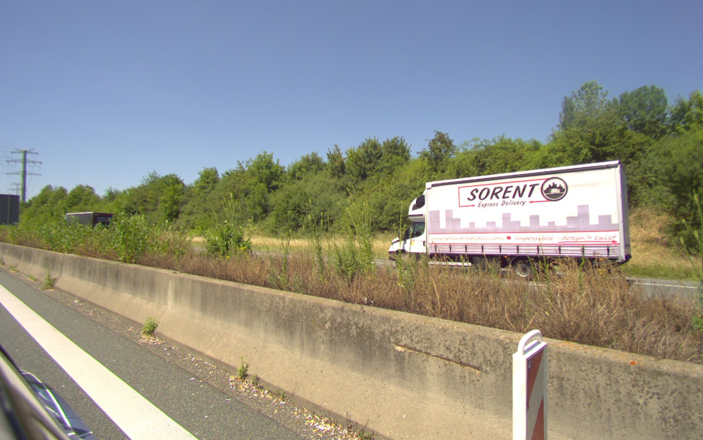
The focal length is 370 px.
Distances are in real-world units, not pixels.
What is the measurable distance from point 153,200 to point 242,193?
85.1ft

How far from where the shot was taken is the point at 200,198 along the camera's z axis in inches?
2128

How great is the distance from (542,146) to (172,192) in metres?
51.6

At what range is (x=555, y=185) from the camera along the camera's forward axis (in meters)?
12.3

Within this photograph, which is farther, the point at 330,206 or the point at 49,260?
the point at 330,206

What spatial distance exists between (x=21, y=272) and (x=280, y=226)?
26402 millimetres

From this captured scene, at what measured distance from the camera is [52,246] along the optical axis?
10.2m

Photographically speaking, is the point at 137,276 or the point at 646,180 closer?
the point at 137,276

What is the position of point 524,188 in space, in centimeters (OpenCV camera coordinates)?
(604, -107, 1291)

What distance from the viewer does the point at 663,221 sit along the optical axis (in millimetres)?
10500

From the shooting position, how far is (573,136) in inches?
909

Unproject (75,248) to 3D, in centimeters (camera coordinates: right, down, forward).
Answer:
(-610, 62, 803)

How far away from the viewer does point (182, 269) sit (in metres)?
5.27

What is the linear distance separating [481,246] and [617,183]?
457 centimetres

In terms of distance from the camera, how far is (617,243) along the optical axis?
36.5 ft

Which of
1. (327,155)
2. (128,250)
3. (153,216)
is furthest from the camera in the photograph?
(153,216)

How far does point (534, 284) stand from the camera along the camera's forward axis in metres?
11.9

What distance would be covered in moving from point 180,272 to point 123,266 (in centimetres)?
159

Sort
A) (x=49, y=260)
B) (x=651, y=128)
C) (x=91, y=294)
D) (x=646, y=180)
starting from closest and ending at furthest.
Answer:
(x=91, y=294) < (x=49, y=260) < (x=646, y=180) < (x=651, y=128)

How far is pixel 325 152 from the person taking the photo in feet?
131

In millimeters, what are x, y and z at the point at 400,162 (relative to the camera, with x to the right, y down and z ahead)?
(4620, -5296, 35027)

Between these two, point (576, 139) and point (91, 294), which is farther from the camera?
point (576, 139)

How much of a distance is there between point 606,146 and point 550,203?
14.2 meters
